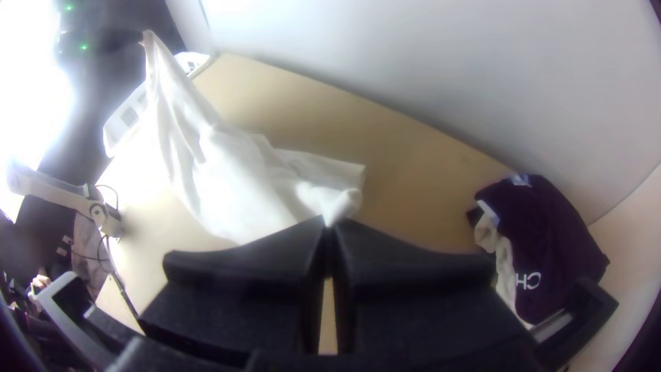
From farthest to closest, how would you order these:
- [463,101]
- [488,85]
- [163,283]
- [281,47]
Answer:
[281,47] > [463,101] > [488,85] > [163,283]

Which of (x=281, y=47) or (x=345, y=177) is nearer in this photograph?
(x=345, y=177)

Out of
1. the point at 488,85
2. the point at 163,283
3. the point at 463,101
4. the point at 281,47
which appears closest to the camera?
the point at 163,283

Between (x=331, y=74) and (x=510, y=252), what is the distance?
0.696 m

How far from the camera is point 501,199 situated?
0.291 m

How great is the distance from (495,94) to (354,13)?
1.299ft

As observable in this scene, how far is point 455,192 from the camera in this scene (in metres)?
0.415

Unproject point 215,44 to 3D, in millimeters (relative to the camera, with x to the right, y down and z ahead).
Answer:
(-629, -620, 1074)

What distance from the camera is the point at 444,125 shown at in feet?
1.984

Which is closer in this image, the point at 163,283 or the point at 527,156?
the point at 163,283

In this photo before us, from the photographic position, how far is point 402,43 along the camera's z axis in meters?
0.505

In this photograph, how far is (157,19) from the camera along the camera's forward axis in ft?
3.541

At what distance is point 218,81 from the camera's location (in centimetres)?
69.2

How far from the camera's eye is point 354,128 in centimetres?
52.4

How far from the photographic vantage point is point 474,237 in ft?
1.181

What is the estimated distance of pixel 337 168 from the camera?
44.7 centimetres

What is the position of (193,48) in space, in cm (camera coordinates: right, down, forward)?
(-95.4, -76.0, 131.5)

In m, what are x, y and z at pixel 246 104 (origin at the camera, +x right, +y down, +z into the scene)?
(-0.230, -0.146, 0.606)

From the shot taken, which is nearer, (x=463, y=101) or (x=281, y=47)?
(x=463, y=101)

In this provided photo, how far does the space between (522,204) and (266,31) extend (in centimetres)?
91.1

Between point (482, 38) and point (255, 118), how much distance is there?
562 mm

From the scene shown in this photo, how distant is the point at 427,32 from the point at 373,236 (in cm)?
52.0

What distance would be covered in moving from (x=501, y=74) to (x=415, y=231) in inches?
15.01
